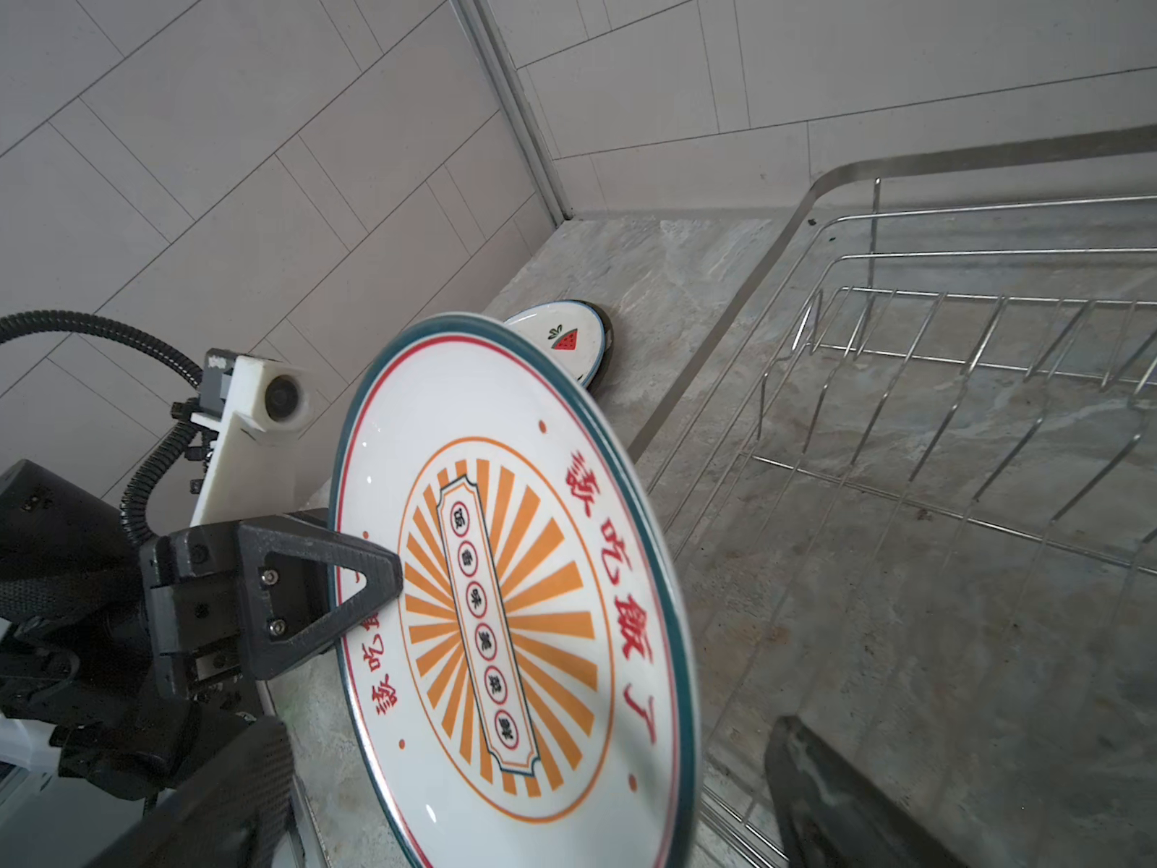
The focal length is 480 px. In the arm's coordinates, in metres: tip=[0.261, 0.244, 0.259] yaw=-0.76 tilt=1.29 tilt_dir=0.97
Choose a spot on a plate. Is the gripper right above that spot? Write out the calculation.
Plate: at (519, 676)
Going straight down, the gripper lands at: (589, 799)
Offset right in the image: about -0.016 m
Offset up in the image: about 0.030 m
Image right, in the arm's axes = (cos(yaw), sin(yaw)) = (cos(-0.76), sin(-0.76)) = (0.725, -0.689)
Image up, in the arm's axes = (-sin(yaw), cos(yaw)) = (0.689, 0.725)
Move = offset right * image right + offset up * image up = -0.016 * (0.725, -0.689) + 0.030 * (0.689, 0.725) = (0.009, 0.033) m
New position = tip + move = (0.261, 0.244) + (0.009, 0.033) = (0.270, 0.277) m
Distance to move = sqrt(0.009^2 + 0.033^2) = 0.034 m
Lined up (within 0.02 m)? 0.034 >= 0.02, so no
